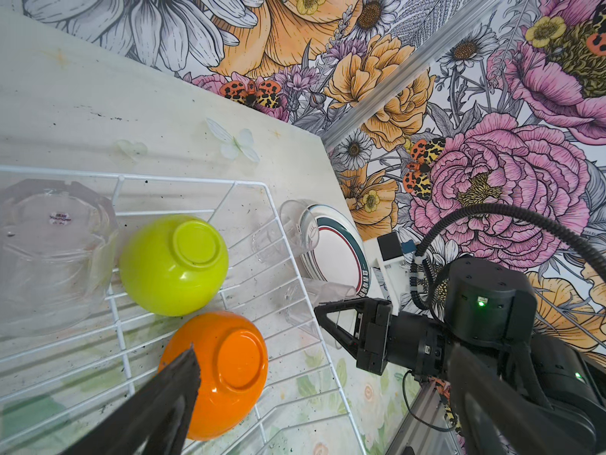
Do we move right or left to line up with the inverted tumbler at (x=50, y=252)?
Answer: Left
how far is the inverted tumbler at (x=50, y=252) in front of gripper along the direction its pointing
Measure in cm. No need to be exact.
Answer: About 8 cm
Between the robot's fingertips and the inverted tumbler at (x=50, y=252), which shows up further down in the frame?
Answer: The robot's fingertips
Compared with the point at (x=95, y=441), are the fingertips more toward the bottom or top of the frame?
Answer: Top
